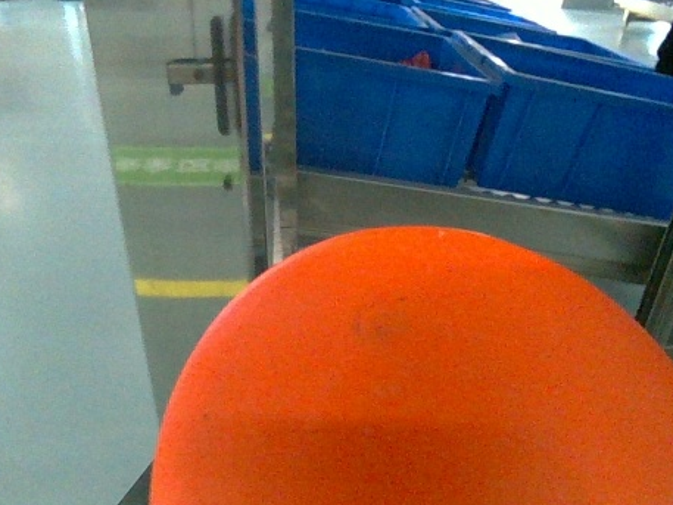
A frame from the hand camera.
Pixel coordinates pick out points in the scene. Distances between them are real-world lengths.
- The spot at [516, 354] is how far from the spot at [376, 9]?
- about 150.8 centimeters
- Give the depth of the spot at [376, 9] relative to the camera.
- about 145.2 centimeters
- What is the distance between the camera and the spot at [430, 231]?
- about 8.6 centimeters
